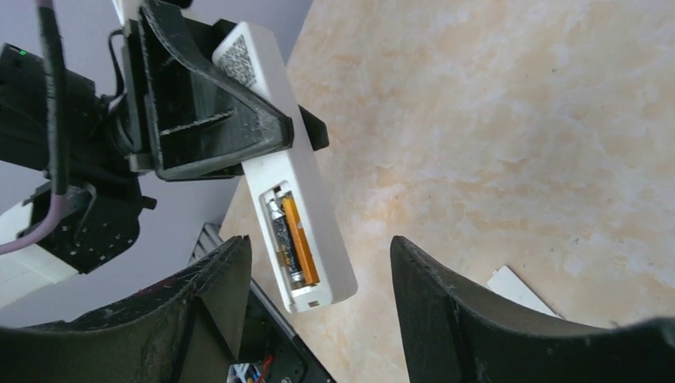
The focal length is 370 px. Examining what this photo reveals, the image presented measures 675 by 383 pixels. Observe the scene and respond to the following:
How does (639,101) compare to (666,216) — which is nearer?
(666,216)

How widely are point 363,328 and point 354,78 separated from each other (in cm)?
33.8

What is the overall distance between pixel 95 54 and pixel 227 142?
1.670 ft

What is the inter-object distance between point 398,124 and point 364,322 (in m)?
0.239

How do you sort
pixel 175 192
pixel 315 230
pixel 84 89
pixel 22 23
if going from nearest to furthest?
pixel 315 230, pixel 84 89, pixel 22 23, pixel 175 192

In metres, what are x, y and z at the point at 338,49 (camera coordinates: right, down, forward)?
(0.002, -0.222, 0.574)

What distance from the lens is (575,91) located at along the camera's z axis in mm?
322

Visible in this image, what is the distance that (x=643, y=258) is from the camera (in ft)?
0.875

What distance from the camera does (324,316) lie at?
1.547ft

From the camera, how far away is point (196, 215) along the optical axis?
2.428 ft

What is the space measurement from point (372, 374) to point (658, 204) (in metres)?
0.302

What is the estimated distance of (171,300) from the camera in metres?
0.080

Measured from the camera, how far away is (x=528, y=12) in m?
0.368

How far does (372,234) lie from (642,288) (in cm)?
25.3

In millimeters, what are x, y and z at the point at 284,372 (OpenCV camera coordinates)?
(-70, 238, 481)

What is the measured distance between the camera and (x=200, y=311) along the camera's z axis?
0.285ft

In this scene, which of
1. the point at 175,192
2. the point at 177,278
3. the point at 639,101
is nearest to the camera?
the point at 177,278

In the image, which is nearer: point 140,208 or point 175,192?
point 140,208

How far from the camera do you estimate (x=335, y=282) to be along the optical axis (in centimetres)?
16.8

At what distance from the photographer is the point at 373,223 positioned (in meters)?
0.448

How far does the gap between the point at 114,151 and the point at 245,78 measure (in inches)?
5.69

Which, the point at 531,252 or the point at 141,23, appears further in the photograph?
the point at 531,252

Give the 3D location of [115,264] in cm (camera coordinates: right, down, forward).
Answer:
(-41.6, 13.7, 67.4)
